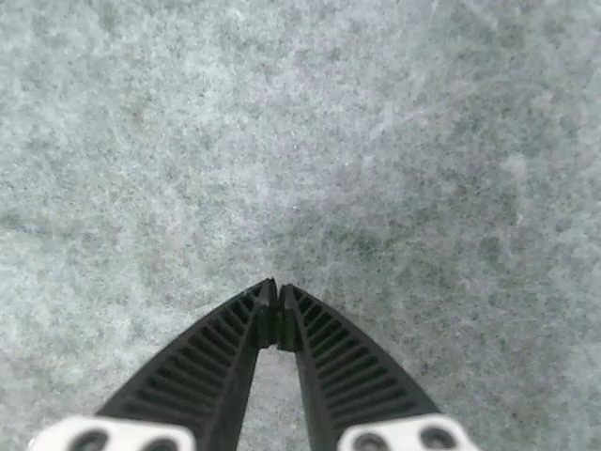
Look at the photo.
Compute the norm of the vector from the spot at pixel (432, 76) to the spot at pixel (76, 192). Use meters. ~0.125 m
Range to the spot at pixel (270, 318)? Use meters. ~0.116 m
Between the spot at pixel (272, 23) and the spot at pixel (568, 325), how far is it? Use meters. ~0.135 m
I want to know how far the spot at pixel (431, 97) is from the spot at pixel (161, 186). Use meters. ~0.094 m
